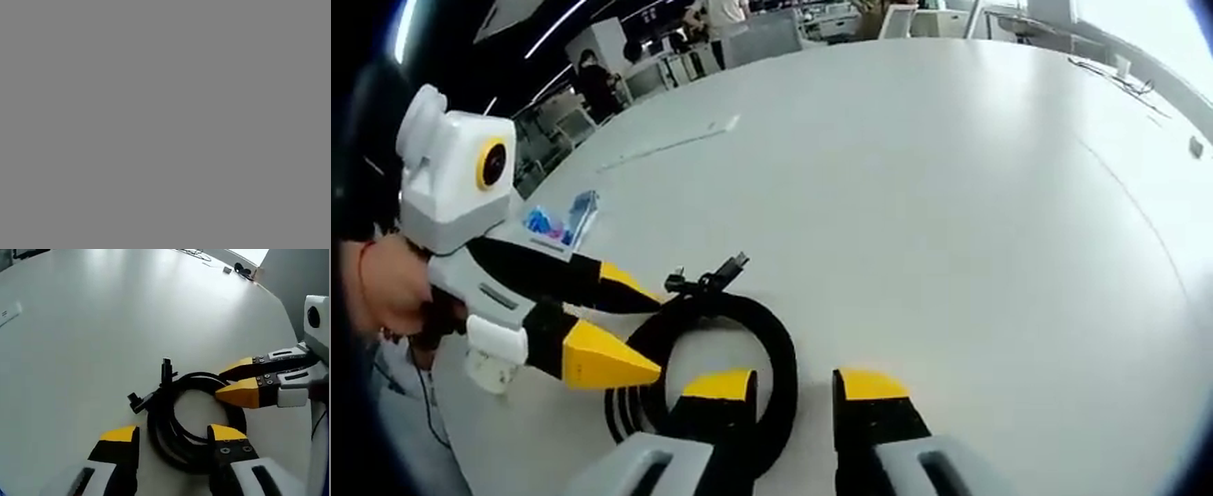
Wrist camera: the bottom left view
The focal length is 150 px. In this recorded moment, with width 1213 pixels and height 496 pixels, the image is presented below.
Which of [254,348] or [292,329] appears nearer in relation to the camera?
[254,348]

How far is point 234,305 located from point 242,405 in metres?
0.365

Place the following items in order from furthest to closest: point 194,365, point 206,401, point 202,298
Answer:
point 202,298, point 194,365, point 206,401

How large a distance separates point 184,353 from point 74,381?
0.482ft

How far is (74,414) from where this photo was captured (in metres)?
0.124

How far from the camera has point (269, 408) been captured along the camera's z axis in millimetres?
190

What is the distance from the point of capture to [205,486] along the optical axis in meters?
0.113

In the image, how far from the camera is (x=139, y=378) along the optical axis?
167mm

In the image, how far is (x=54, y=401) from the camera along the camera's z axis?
12.3 cm

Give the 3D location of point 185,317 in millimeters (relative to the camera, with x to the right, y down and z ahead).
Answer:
(38, -101, 262)

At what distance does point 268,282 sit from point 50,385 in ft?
6.824

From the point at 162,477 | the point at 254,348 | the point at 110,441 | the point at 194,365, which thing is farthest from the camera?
the point at 254,348

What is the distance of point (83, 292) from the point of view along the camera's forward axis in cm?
23.4

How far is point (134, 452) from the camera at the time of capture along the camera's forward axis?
86mm

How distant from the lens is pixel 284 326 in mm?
469

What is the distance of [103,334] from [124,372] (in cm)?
6.6

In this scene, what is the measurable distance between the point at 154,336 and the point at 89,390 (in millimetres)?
118

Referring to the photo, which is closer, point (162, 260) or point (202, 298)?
point (202, 298)

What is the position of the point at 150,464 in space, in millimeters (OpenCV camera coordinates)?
(-14, 84, 118)

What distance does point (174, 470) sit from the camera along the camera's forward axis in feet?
0.390

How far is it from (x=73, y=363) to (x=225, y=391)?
6.81 inches

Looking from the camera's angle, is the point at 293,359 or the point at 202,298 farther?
the point at 202,298

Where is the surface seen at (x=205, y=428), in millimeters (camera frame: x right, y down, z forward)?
(44, 62, 150)
